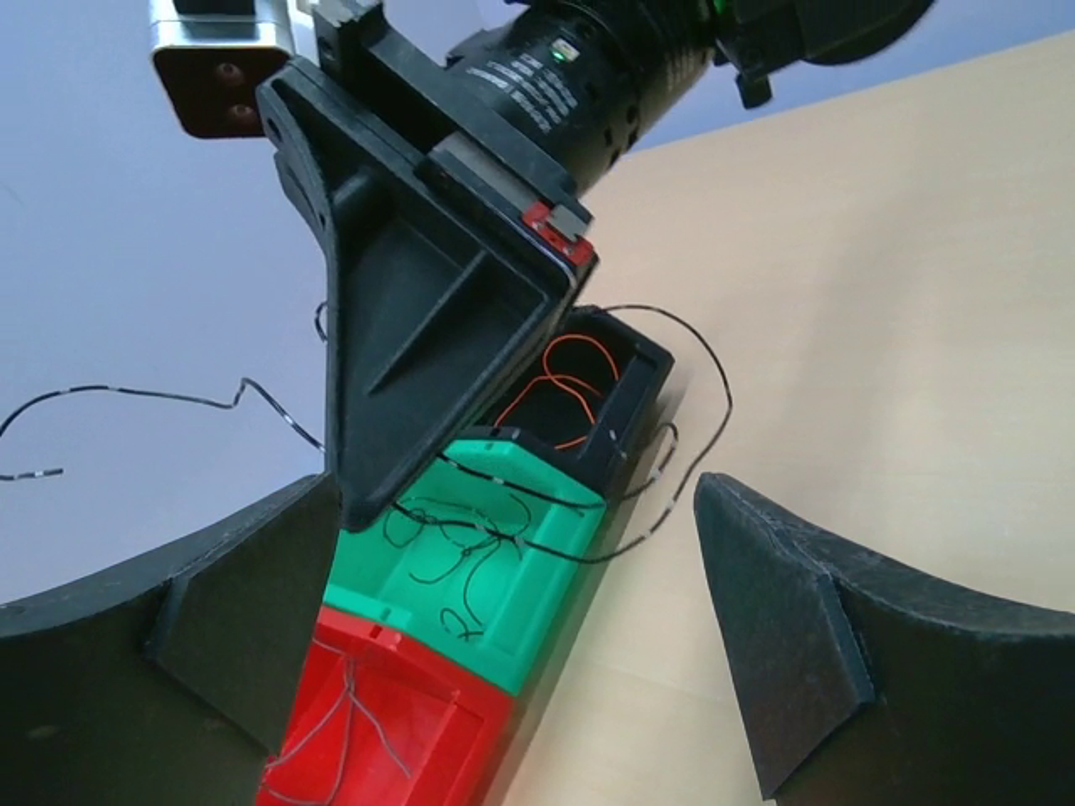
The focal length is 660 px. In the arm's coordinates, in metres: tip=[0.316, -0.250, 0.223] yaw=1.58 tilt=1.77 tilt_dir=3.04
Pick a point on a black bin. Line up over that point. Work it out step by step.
Black bin: at (598, 361)
Spot straight below the gripper: below the picture
Offset right in the picture ≈ -0.039 m
Offset up in the picture ≈ 0.289 m
Picture right, in the arm's axes = (cos(yaw), sin(yaw)) = (cos(1.58), sin(1.58)) = (-0.009, 1.000)
Picture up, in the arm's axes = (-sin(yaw), cos(yaw)) = (-1.000, -0.009)
Move = offset right · picture right + offset up · picture up = -0.039 · (-0.009, 1.000) + 0.289 · (-1.000, -0.009) = (-0.289, -0.042) m
Goal = tip + move = (0.316, -0.250) + (-0.289, -0.042) = (0.027, -0.292) m
Length of the move = √((-0.289)² + (-0.042)²) = 0.292 m
Lined up to begin with (within 0.02 m)? 0.292 ≥ 0.02, so no
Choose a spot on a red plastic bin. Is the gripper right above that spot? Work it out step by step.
Red plastic bin: at (314, 764)
Spot straight below the gripper: below the picture
Offset right in the picture ≈ -0.262 m
Offset up in the picture ≈ 0.069 m
Picture right, in the arm's axes = (cos(yaw), sin(yaw)) = (cos(1.58), sin(1.58)) = (-0.009, 1.000)
Picture up, in the arm's axes = (-sin(yaw), cos(yaw)) = (-1.000, -0.009)
Move = offset right · picture right + offset up · picture up = -0.262 · (-0.009, 1.000) + 0.069 · (-1.000, -0.009) = (-0.067, -0.263) m
Goal = tip + move = (0.316, -0.250) + (-0.067, -0.263) = (0.249, -0.513) m
Length of the move = √((-0.067)² + (-0.263)²) = 0.271 m
Lined up (within 0.02 m)? 0.271 ≥ 0.02, so no
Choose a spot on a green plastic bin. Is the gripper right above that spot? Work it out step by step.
Green plastic bin: at (479, 605)
Spot straight below the gripper: below the picture
Offset right in the picture ≈ -0.152 m
Offset up in the picture ≈ 0.143 m
Picture right, in the arm's axes = (cos(yaw), sin(yaw)) = (cos(1.58), sin(1.58)) = (-0.009, 1.000)
Picture up, in the arm's axes = (-sin(yaw), cos(yaw)) = (-1.000, -0.009)
Move = offset right · picture right + offset up · picture up = -0.152 · (-0.009, 1.000) + 0.143 · (-1.000, -0.009) = (-0.142, -0.153) m
Goal = tip + move = (0.316, -0.250) + (-0.142, -0.153) = (0.174, -0.403) m
Length of the move = √((-0.142)² + (-0.153)²) = 0.209 m
Lined up (within 0.02 m)? 0.209 ≥ 0.02, so no
